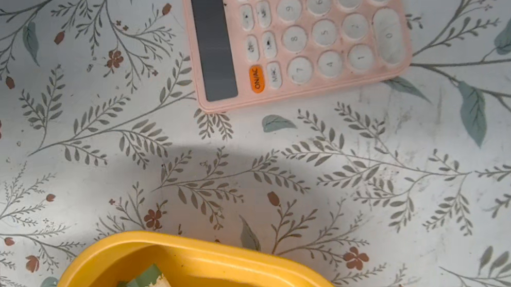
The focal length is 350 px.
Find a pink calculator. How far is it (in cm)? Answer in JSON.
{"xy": [295, 25], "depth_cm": 22.6}
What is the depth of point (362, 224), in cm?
22.7
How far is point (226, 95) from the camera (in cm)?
22.7
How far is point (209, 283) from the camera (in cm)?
23.3
